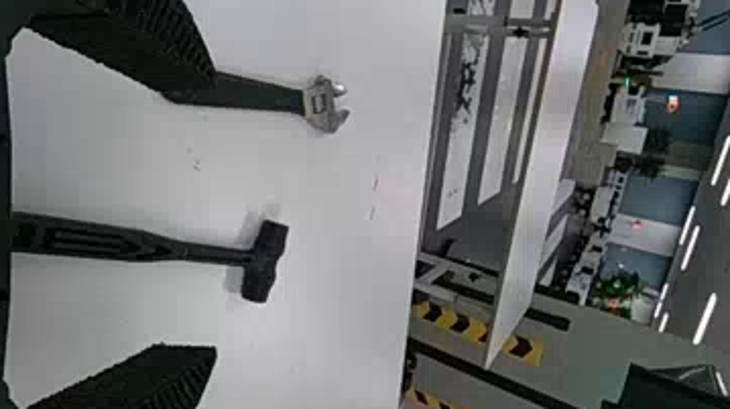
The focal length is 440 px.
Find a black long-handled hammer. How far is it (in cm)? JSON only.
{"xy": [49, 235], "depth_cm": 23.3}
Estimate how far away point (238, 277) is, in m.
0.379
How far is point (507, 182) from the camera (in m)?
3.913
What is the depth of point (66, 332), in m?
0.266
